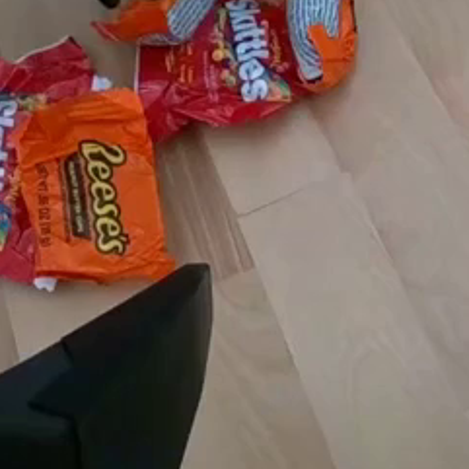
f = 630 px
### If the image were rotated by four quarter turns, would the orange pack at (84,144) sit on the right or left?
left

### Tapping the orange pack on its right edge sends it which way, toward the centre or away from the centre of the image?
away from the centre

